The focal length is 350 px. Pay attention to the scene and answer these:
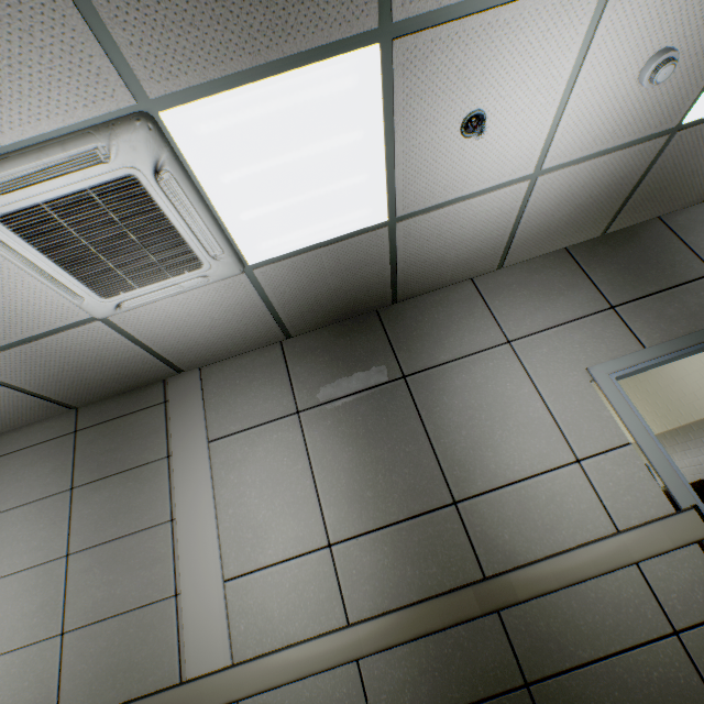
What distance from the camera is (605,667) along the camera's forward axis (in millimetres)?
2006

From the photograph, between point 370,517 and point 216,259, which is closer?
point 216,259

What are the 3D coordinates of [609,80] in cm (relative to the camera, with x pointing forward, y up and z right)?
(190, 146, 139)

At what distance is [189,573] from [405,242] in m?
2.78

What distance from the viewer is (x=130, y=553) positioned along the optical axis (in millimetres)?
2582

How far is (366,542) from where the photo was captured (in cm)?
242

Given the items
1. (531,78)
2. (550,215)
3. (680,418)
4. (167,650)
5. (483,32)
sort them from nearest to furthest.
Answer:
(483,32) → (531,78) → (167,650) → (550,215) → (680,418)

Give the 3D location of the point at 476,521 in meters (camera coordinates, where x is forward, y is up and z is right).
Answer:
(2.39, -1.16, 0.85)

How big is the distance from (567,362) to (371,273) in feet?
5.58

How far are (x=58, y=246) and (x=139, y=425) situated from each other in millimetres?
1761

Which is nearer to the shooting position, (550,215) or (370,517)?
(370,517)

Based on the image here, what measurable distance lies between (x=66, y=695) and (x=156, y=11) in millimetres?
3715

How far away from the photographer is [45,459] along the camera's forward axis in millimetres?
2990

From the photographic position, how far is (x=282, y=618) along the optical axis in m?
2.30

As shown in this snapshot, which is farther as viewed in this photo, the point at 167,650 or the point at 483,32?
the point at 167,650

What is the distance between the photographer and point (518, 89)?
1788 mm

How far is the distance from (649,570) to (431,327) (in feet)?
6.99

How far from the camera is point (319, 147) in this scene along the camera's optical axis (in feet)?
5.73

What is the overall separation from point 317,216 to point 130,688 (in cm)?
319

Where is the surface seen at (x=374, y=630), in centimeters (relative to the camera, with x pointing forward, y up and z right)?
(217, -172, 14)

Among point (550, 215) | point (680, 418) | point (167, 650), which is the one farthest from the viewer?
point (680, 418)

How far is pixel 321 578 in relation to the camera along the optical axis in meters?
2.37

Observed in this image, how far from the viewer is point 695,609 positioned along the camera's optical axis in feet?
6.77
